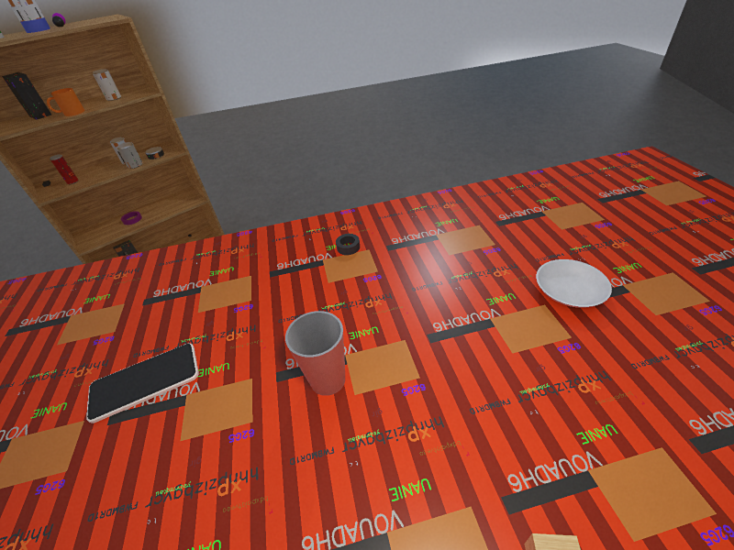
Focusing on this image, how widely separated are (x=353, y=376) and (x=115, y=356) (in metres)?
0.418

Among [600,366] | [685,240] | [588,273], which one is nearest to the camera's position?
[600,366]

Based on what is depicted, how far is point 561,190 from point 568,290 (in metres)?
0.349

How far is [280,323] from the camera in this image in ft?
2.185

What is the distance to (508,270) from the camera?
27.97 inches

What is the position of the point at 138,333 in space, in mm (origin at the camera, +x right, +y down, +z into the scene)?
(-414, 105, 679)

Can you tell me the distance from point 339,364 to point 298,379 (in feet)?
0.330

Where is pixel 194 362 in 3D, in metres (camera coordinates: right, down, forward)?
(-0.279, 0.142, 0.610)

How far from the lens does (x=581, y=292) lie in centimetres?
64.9

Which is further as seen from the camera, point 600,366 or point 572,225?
point 572,225

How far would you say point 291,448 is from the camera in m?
0.500

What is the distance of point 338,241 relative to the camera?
0.795 meters

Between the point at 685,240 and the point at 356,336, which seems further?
the point at 685,240

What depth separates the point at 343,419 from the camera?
1.718 feet

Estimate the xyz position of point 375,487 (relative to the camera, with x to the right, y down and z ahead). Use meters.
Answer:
(0.011, 0.258, 0.456)

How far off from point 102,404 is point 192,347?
14.4 cm

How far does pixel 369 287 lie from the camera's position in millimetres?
712

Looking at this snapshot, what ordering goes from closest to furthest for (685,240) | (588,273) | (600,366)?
(600,366), (588,273), (685,240)

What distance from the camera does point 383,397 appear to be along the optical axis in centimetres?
54.3

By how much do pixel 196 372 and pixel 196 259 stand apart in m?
0.314

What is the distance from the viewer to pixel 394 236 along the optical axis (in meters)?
0.823

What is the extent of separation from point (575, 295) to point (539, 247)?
0.142m
